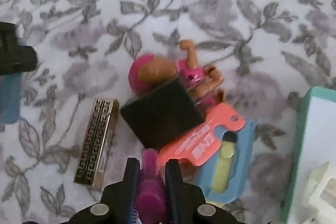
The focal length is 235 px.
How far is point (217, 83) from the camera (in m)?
0.18
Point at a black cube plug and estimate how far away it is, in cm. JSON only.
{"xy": [163, 117], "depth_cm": 16.3}
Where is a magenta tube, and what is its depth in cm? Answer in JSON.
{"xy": [153, 199], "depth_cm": 8.3}
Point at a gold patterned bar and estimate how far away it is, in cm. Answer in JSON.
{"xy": [97, 145], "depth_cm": 18.8}
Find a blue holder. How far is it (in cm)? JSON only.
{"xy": [222, 159], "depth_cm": 16.1}
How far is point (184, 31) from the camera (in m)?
0.24
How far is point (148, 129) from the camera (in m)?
0.17
